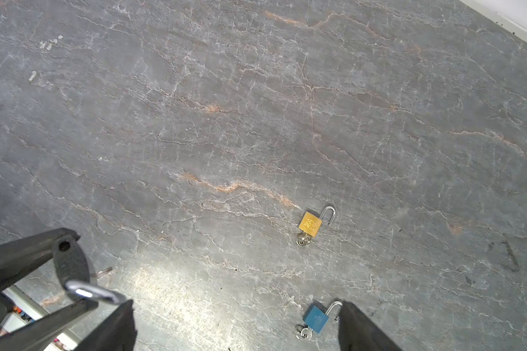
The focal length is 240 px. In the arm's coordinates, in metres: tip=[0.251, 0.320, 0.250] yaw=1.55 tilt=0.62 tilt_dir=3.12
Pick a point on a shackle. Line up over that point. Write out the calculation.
Shackle: pixel (96, 292)
Going straight down, the gripper lands at: (233, 248)
Gap right in the picture ≈ -0.068 m
Gap up in the picture ≈ 0.002 m
Picture right, in the arm's axes = (cos(yaw), sin(yaw)) = (cos(1.55), sin(1.55)) = (0.021, 1.000)
Picture up, in the arm's axes = (-sin(yaw), cos(yaw)) = (-1.000, 0.021)
Move = gap right × picture right + gap up × picture up = -0.068 × (0.021, 1.000) + 0.002 × (-1.000, 0.021) = (-0.003, -0.068) m
Target = tip + move = (0.251, 0.320) + (-0.003, -0.068) = (0.248, 0.252) m
Length of the move = √((-0.003)² + (-0.068)²) = 0.068 m
Lined up already (within 0.02 m)? 0.068 ≥ 0.02, so no
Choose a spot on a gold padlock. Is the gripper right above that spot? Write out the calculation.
Gold padlock: pixel (309, 224)
Going straight down, the gripper lands at: (233, 248)
Gap right in the picture ≈ 0.102 m
Gap up in the picture ≈ 0.030 m
Picture right, in the arm's axes = (cos(yaw), sin(yaw)) = (cos(1.55), sin(1.55)) = (0.021, 1.000)
Picture up, in the arm's axes = (-sin(yaw), cos(yaw)) = (-1.000, 0.021)
Move = gap right × picture right + gap up × picture up = 0.102 × (0.021, 1.000) + 0.030 × (-1.000, 0.021) = (-0.028, 0.103) m
Target = tip + move = (0.251, 0.320) + (-0.028, 0.103) = (0.223, 0.423) m
Length of the move = √((-0.028)² + 0.103²) = 0.107 m
Lined up (within 0.02 m)? 0.107 ≥ 0.02, so no
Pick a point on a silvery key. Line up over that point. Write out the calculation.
Silvery key: pixel (104, 270)
Going straight down, the gripper lands at: (233, 248)
Gap right in the picture ≈ -0.175 m
Gap up in the picture ≈ -0.028 m
Picture right, in the arm's axes = (cos(yaw), sin(yaw)) = (cos(1.55), sin(1.55)) = (0.021, 1.000)
Picture up, in the arm's axes = (-sin(yaw), cos(yaw)) = (-1.000, 0.021)
Move = gap right × picture right + gap up × picture up = -0.175 × (0.021, 1.000) + (-0.028) × (-1.000, 0.021) = (0.024, -0.176) m
Target = tip + move = (0.251, 0.320) + (0.024, -0.176) = (0.275, 0.144) m
Length of the move = √(0.024² + (-0.176)²) = 0.178 m
Lined up already (within 0.02 m)? 0.178 ≥ 0.02, so no
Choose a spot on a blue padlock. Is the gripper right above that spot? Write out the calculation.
Blue padlock: pixel (315, 318)
Going straight down, the gripper lands at: (233, 248)
Gap right in the picture ≈ 0.107 m
Gap up in the picture ≈ -0.083 m
Picture right, in the arm's axes = (cos(yaw), sin(yaw)) = (cos(1.55), sin(1.55)) = (0.021, 1.000)
Picture up, in the arm's axes = (-sin(yaw), cos(yaw)) = (-1.000, 0.021)
Move = gap right × picture right + gap up × picture up = 0.107 × (0.021, 1.000) + (-0.083) × (-1.000, 0.021) = (0.085, 0.105) m
Target = tip + move = (0.251, 0.320) + (0.085, 0.105) = (0.336, 0.425) m
Length of the move = √(0.085² + 0.105²) = 0.135 m
Lined up (within 0.02 m)? 0.135 ≥ 0.02, so no
